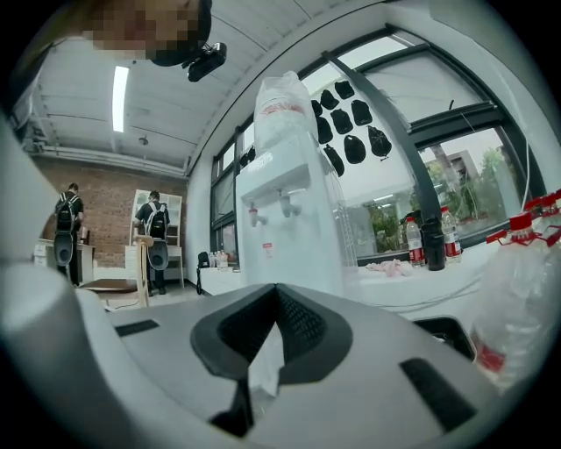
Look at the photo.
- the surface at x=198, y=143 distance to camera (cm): 233.5
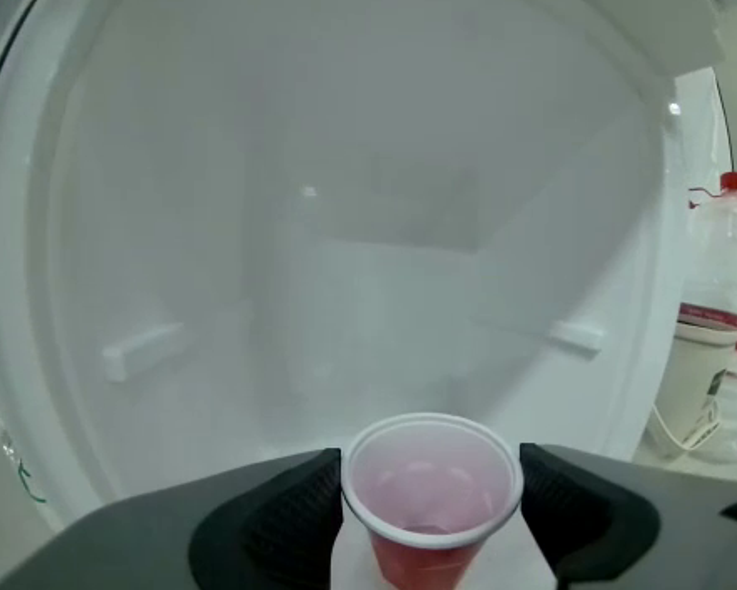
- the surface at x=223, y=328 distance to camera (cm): 19.4
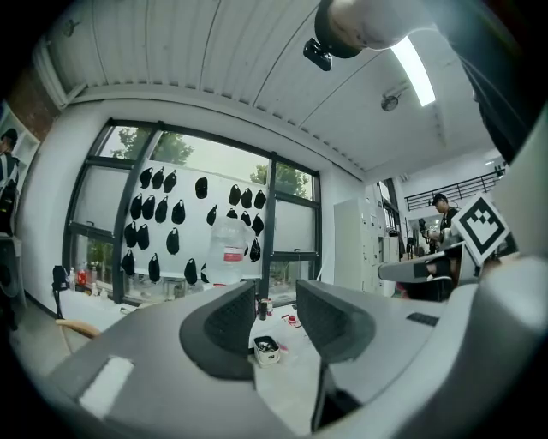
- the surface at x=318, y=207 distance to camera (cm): 208.7
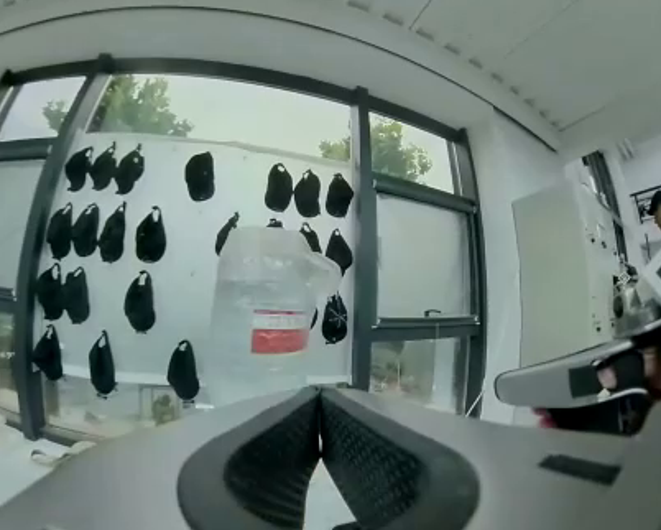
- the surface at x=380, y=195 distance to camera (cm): 141.2
